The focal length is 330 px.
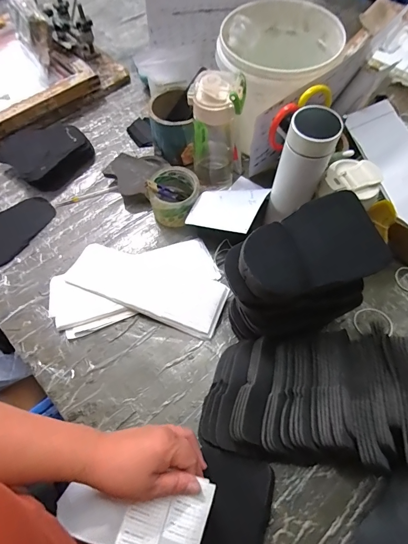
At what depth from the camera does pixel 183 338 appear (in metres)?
0.524

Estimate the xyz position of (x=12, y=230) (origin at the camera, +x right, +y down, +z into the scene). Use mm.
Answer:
(-354, -77, 615)

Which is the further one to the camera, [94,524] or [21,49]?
[21,49]

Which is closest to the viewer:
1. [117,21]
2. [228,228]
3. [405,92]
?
[228,228]

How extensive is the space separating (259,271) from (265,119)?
0.272 meters

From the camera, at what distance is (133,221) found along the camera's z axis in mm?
625

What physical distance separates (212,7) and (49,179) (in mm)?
441

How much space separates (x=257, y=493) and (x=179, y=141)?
580mm

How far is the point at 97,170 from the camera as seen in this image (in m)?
0.683

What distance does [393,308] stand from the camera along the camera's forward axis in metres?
0.539

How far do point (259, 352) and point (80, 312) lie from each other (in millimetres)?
287

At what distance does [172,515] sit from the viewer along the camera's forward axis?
34.9cm

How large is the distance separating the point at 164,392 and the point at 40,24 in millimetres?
759

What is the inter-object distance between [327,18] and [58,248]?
61.9cm

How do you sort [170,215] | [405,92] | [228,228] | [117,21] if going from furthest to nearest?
[117,21] > [405,92] > [170,215] > [228,228]

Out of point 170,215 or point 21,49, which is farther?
point 21,49

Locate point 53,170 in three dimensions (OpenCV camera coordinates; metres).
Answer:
(-0.285, -0.193, 0.629)

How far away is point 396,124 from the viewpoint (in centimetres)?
56.7

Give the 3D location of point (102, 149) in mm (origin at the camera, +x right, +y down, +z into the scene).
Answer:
(-216, -262, 708)

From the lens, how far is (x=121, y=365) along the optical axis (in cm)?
50.6

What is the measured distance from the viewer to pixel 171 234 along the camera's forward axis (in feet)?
2.013

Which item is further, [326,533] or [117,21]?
[117,21]

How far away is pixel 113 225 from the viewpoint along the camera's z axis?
0.624 meters
